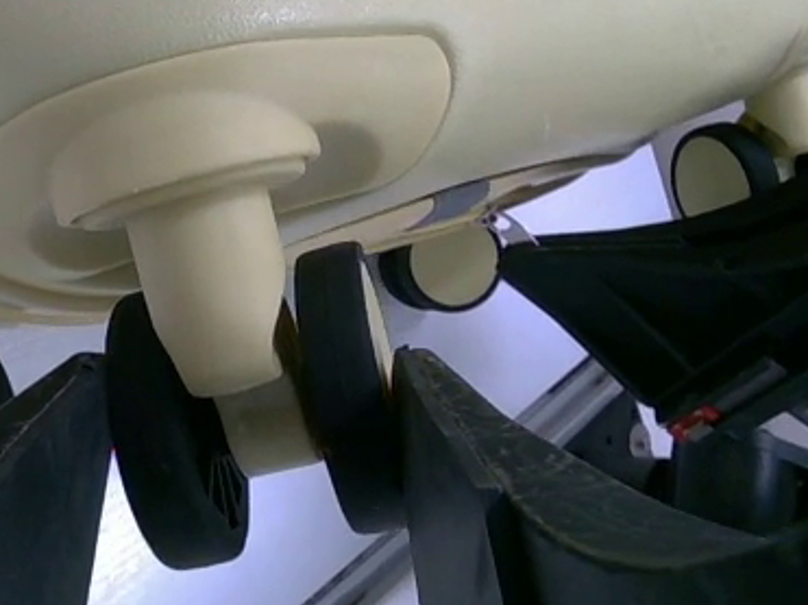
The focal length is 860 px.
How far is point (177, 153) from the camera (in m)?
0.13
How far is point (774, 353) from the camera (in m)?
0.30
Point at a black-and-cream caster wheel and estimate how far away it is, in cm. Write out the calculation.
Pixel: (184, 477)
Opposite edges: (111, 318), (219, 561)
Apparent size = sqrt((219 - 111)^2 + (561 - 318)^2) = 266 px
Physical size ≈ 4.7 cm
Distance from the camera = focal length * physical size / apparent size = 860 * 4.7 / 266 = 15.2 cm
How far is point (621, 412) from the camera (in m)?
0.61
